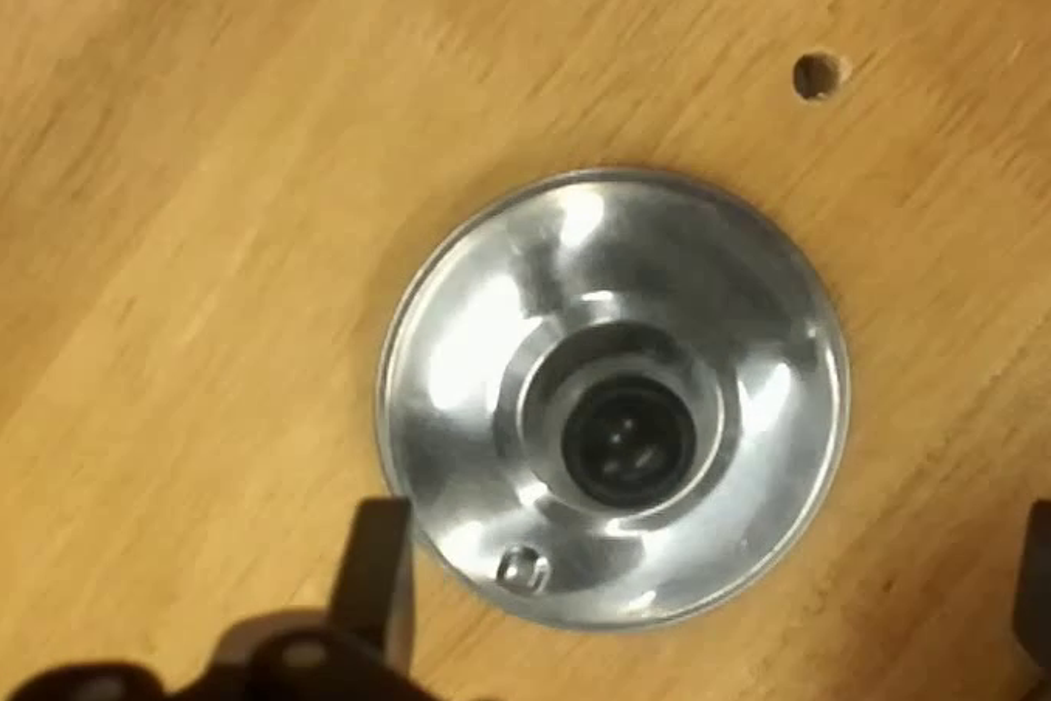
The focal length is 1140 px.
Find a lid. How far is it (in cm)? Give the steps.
Position in the image: (611, 397)
Opposite edges: (379, 399), (847, 399)
Span in the image = 847 - 379 = 468 px
True span ~ 9.4 cm
Distance from the camera = focal length * true span / span in the image = 1140 * 9.4 / 468 = 22.9 cm
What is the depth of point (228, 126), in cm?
22.0
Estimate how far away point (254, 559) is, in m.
0.240
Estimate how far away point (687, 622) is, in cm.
24.8
